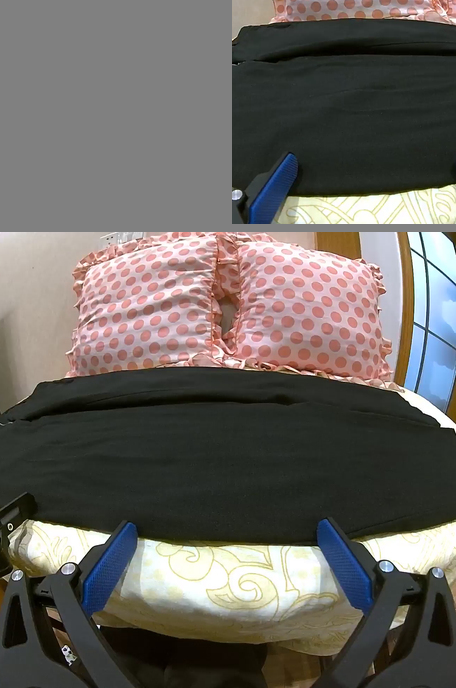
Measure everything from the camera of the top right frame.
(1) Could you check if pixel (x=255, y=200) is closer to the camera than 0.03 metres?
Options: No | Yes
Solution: No
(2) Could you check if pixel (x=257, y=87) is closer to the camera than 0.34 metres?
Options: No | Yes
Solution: Yes
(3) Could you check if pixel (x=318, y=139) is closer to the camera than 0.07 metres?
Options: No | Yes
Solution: No
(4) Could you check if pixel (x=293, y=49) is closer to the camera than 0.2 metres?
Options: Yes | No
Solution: No
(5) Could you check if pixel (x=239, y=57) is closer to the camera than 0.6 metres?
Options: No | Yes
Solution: Yes
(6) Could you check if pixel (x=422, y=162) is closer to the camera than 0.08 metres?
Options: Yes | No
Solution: No
